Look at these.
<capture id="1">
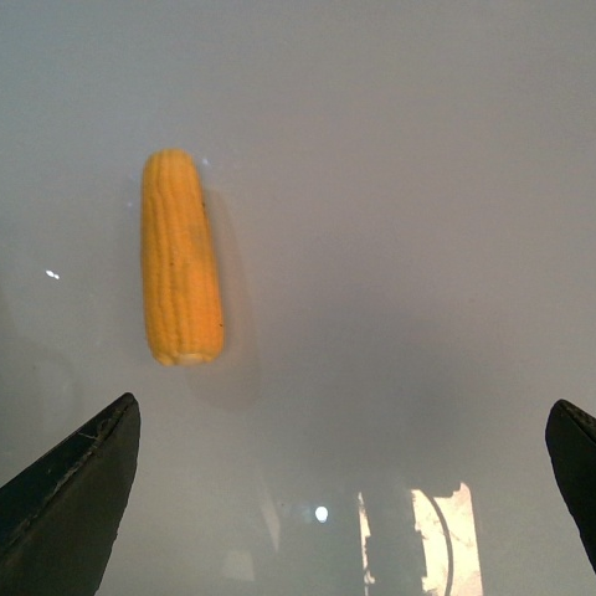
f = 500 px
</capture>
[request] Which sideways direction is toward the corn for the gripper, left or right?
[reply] left
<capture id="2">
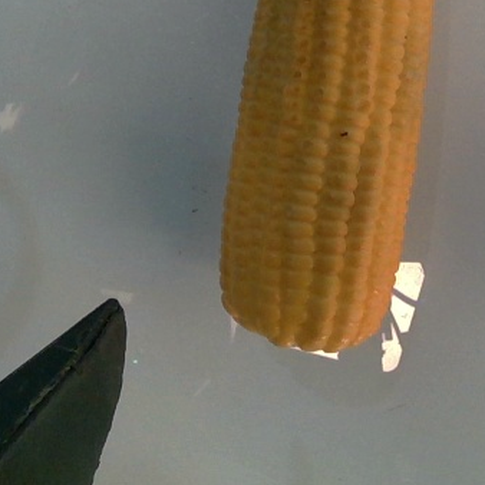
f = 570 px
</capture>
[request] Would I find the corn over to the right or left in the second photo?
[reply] right
